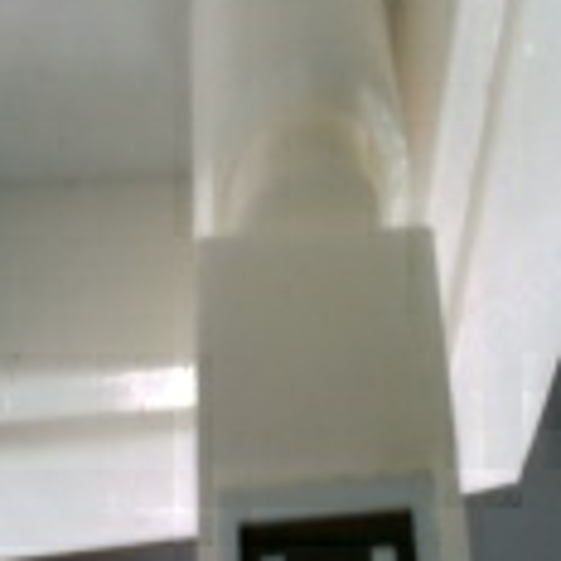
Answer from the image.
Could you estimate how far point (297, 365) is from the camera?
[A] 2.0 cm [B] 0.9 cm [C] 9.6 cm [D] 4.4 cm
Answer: C
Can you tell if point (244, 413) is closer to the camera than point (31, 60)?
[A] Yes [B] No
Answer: A
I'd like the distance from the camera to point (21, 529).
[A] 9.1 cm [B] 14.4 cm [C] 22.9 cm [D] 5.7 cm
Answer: B
